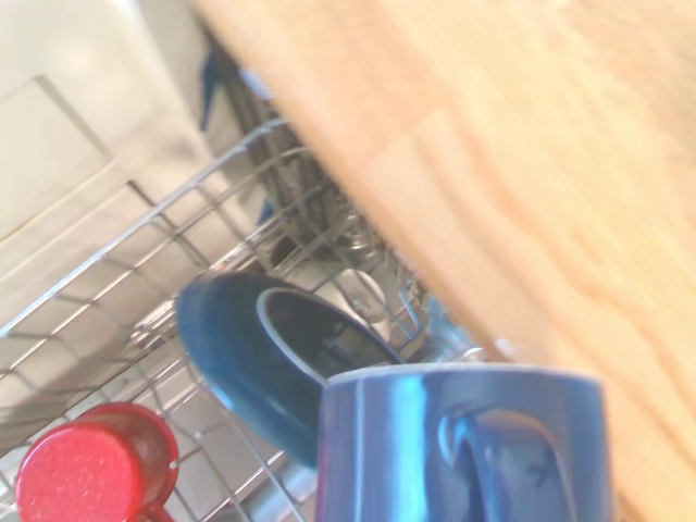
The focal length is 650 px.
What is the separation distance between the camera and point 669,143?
0.237m

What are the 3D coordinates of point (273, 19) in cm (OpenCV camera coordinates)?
(-3.0, -8.8, 23.5)

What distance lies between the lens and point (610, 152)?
0.771 ft

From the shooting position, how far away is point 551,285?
0.229 m

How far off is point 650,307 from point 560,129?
7.0 cm

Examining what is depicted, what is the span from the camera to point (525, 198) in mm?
231

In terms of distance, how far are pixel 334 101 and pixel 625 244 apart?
11.5cm

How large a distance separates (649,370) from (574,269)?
0.043m

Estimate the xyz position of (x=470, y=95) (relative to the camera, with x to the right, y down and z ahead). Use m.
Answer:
(0.041, -0.061, 0.235)

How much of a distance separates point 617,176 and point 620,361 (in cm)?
6.5

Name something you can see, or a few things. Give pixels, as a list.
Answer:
- red mug (92, 464)

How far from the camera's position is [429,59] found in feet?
0.775

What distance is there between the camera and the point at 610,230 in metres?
0.231

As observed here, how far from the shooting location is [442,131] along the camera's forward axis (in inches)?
9.17

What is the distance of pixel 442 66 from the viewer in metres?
0.236
